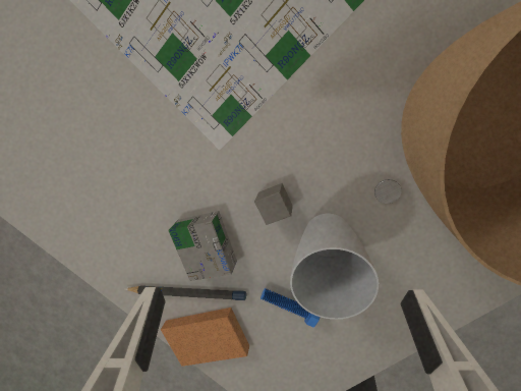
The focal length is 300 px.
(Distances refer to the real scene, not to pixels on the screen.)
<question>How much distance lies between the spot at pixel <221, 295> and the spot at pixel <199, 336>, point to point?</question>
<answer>around 6 centimetres</answer>
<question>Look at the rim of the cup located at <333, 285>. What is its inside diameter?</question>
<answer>around 6 centimetres</answer>
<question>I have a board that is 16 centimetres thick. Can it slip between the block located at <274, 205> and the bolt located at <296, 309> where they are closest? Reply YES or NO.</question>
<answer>NO</answer>
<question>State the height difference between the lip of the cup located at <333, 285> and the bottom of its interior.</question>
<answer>around 7 centimetres</answer>
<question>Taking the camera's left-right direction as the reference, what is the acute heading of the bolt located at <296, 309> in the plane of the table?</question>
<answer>around 22 deg</answer>
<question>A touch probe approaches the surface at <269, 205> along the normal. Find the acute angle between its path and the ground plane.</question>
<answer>around 90 deg</answer>
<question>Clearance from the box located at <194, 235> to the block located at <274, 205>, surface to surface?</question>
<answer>around 4 centimetres</answer>
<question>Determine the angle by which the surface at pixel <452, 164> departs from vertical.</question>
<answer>around 90 deg</answer>
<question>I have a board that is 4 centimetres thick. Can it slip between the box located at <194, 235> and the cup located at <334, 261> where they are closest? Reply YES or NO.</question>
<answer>YES</answer>
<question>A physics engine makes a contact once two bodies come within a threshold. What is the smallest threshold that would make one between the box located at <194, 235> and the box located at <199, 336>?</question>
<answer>around 5 centimetres</answer>
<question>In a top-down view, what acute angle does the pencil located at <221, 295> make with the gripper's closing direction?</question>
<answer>around 4 deg</answer>
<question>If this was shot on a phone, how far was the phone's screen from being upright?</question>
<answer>around 67 deg</answer>
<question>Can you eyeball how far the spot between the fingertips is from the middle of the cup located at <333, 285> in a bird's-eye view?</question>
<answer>around 5 centimetres</answer>
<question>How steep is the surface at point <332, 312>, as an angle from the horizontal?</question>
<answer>around 87 deg</answer>
